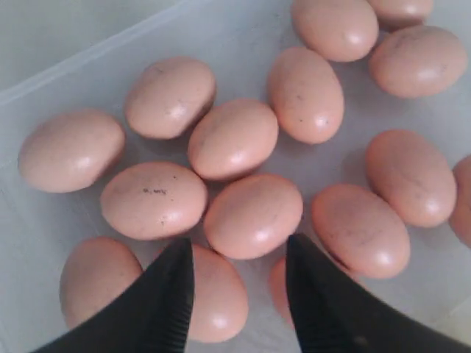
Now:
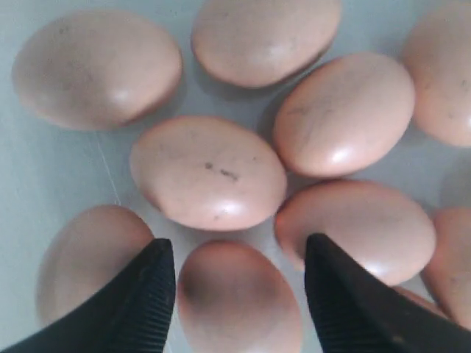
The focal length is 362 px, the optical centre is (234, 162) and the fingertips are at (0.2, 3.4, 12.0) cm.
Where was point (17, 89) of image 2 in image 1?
[22, 173]
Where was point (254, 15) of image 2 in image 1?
[152, 91]
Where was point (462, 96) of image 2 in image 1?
[301, 105]
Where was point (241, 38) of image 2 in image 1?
[148, 108]
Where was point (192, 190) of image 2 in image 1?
[138, 208]
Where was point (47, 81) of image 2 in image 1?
[40, 164]
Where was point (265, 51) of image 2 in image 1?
[166, 113]
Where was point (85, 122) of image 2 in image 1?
[67, 185]
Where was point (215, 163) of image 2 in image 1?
[149, 187]
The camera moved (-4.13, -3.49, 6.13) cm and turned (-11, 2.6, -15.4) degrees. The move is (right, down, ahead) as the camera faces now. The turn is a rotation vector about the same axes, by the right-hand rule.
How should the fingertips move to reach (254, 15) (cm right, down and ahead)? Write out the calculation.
In image 1: (152, 91)
Lens distortion: small
Corrected for the turn = (152, 91) rotated by (11, -2.6, 15.4) degrees = (162, -9)
Parallax in x = 162 - 254 = -92 px
Pixels from centre = 162 - 234 = -72 px
Depth = (focal length * move right - pixels from centre * move ahead) / parallax = (362 * (-4.13) - (-72) * 6.13) / (-92) = (-1495.06 - (-441.36)) / (-92) = -1053.7 / (-92) = 11.5 cm
Right of the camera = (x - centre x) * depth / focal length = (254 - 234) * 11.5 / 362 = 0.6 cm
Down from the camera = (y - centre y) * depth / focal length = (15 - 162) * 11.5 / 362 = -4.7 cm
Offset = (right, down, depth) - fingertips = (0.6, -4.7, 11.5) - (0.2, 3.4, 12.0) = (0.4, -8.1, -0.5) cm
Between the fingers? no
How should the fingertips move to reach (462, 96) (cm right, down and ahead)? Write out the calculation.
In image 1: (301, 105)
Lens distortion: small
Corrected for the turn = (301, 105) rotated by (11, -2.6, 15.4) degrees = (310, 51)
Parallax in x = 310 - 462 = -152 px
Pixels from centre = 310 - 234 = 76 px
Depth = (focal length * move right - pixels from centre * move ahead) / parallax = (362 * (-4.13) - 76 * 6.13) / (-152) = (-1495.06 - 465.88) / (-152) = -1960.94 / (-152) = 12.9 cm
Right of the camera = (x - centre x) * depth / focal length = (462 - 234) * 12.9 / 362 = 8.1 cm
Down from the camera = (y - centre y) * depth / focal length = (96 - 162) * 12.9 / 362 = -2.4 cm
Offset = (right, down, depth) - fingertips = (8.1, -2.4, 12.9) - (0.2, 3.4, 12.0) = (7.9, -5.8, 0.9) cm
Between the fingers? no
